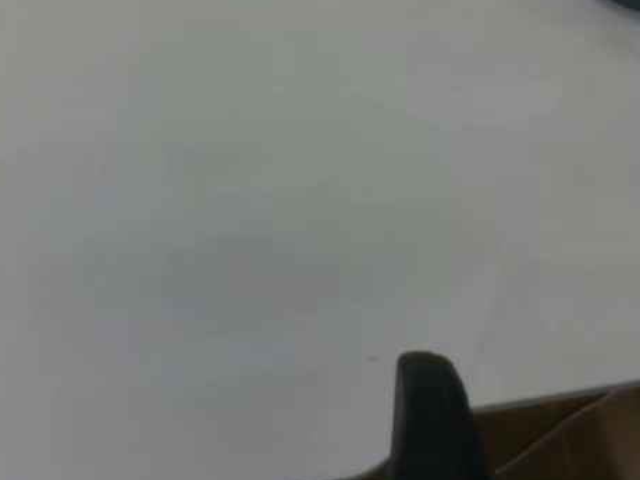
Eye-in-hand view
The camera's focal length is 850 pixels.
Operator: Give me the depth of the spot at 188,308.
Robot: 0.482 meters
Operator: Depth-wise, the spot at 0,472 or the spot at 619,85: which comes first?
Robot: The spot at 0,472
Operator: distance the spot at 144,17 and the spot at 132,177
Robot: 0.124 meters
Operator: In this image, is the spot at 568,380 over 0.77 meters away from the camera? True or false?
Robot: False
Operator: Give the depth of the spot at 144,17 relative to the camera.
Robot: 0.568 meters
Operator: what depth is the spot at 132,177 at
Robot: 0.516 meters
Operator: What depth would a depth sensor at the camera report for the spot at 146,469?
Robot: 0.444 meters
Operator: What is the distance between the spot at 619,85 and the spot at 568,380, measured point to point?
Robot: 0.201 meters
